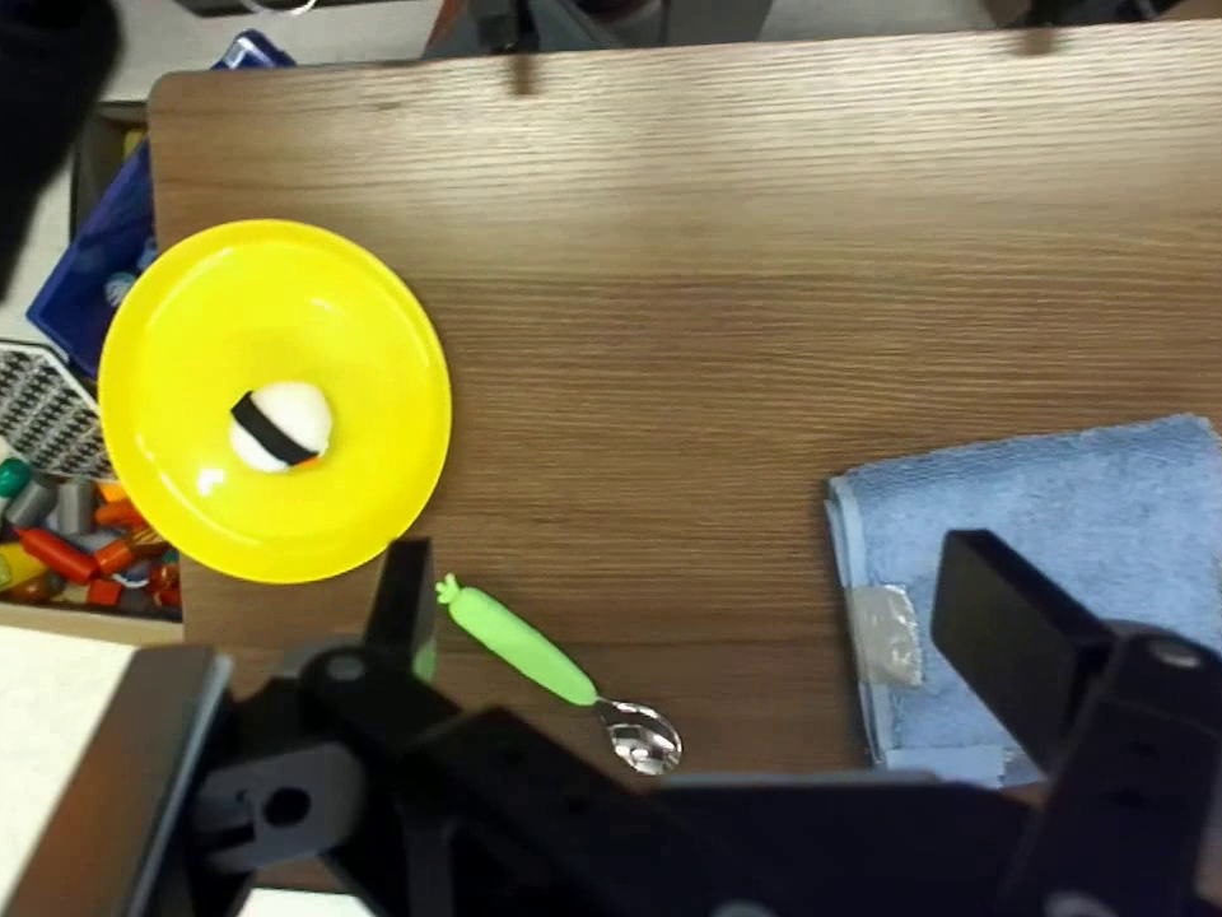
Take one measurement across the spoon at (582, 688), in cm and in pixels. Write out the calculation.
Actual span ≈ 15.5 cm
Edges: (447, 577), (675, 765)
Span in the image = √((675 - 447)² + (765 - 577)²) = 296 px
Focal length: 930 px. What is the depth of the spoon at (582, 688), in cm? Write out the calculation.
Depth = focal length · actual span / span in the image = 930 · 15.5 / 296 = 48.7 cm
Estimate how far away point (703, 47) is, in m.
0.438
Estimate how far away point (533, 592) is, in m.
0.488
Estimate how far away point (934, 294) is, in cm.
43.9
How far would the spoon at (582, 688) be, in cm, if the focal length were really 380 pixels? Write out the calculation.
Depth = focal length · actual span / span in the image = 380 · 15.5 / 296 = 19.9 cm
